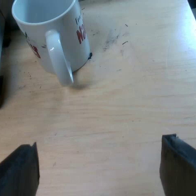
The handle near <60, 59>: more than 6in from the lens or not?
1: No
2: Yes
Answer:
2
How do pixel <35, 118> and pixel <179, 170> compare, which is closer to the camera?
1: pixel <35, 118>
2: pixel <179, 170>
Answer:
2
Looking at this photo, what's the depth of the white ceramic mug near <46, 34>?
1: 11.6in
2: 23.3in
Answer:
1
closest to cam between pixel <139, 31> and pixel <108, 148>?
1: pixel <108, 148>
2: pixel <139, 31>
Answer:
1
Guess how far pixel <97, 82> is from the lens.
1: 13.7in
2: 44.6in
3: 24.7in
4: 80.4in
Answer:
1
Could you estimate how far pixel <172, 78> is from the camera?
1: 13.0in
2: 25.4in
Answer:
1
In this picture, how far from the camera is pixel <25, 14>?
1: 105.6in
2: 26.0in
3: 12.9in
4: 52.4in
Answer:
3
